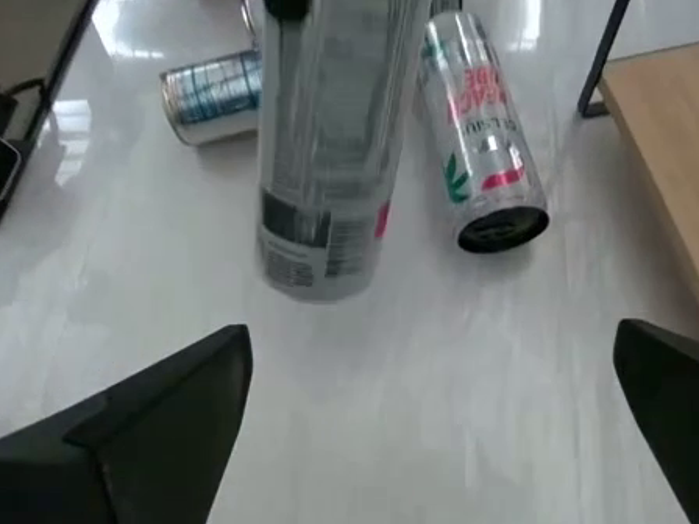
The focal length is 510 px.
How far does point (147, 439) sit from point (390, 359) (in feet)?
0.798

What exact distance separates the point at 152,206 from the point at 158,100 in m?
0.100

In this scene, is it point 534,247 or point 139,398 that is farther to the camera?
point 534,247

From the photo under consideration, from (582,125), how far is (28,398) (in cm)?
41.3

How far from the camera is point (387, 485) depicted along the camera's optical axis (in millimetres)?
276

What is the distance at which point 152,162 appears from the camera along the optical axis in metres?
0.393

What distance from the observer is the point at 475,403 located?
28.7cm

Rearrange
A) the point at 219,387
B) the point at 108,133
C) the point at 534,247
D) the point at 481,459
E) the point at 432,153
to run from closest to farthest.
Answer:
the point at 219,387, the point at 481,459, the point at 534,247, the point at 432,153, the point at 108,133

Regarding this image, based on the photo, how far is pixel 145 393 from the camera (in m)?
0.073

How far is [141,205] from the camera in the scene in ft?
1.241

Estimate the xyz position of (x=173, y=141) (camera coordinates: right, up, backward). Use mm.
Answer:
(-134, 93, -398)

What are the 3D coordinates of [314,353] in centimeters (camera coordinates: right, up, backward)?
(-2.1, -5.6, -31.3)

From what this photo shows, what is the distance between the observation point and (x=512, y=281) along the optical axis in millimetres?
312

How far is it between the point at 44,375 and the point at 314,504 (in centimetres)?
19.5

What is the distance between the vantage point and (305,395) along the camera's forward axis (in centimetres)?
30.4

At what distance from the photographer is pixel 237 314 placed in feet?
1.088

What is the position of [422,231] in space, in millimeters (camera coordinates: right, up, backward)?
(49, 20, -336)

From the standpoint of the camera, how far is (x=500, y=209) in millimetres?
272

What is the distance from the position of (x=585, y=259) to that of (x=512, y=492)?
14.8cm

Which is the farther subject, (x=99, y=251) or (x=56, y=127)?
(x=56, y=127)

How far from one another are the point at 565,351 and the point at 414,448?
0.105m

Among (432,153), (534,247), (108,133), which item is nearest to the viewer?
(534,247)

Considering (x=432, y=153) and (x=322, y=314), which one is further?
(x=432, y=153)
